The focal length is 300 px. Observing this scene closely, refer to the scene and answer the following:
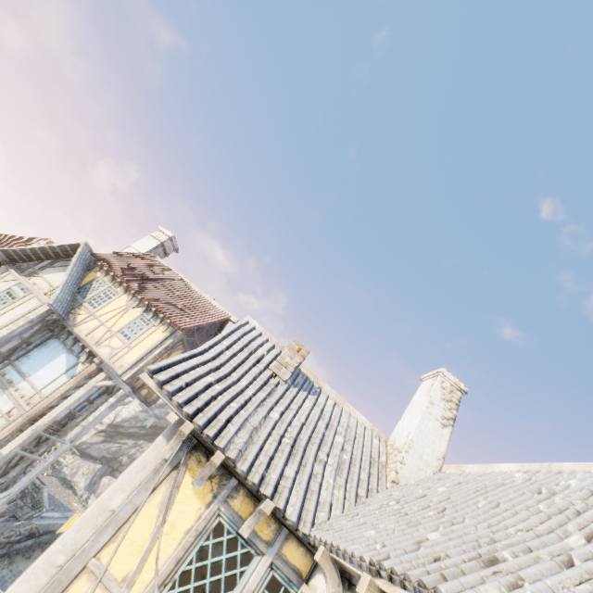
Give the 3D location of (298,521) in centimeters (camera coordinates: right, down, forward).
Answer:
(3, 332, 439)

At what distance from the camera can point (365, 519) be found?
176 inches

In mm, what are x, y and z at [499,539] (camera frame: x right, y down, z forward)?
(1979, 2366, 2885)

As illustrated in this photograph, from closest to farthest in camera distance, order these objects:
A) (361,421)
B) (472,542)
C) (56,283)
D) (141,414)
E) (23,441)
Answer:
(472,542), (361,421), (23,441), (56,283), (141,414)

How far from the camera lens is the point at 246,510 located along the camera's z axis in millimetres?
4633

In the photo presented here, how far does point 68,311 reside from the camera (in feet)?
44.2

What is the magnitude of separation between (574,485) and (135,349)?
1402 cm

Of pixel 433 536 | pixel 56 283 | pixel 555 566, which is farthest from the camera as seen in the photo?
pixel 56 283

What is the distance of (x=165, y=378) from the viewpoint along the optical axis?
4.85m

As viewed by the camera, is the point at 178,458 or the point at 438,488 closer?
the point at 178,458

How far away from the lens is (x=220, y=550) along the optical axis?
432 centimetres

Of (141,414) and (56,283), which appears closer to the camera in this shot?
(56,283)

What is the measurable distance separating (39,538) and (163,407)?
2836 centimetres

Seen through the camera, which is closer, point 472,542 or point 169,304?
point 472,542

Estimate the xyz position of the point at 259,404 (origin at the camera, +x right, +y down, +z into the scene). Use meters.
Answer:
(-0.73, 2.16, 5.93)

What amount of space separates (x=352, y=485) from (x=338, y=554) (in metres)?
2.48

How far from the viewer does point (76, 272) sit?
14.1m

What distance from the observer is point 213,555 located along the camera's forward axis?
4277 millimetres

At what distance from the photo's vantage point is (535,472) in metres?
4.84

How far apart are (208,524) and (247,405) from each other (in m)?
1.87

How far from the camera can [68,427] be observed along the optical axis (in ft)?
44.7

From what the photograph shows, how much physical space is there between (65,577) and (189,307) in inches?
497

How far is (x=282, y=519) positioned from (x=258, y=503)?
1.61ft
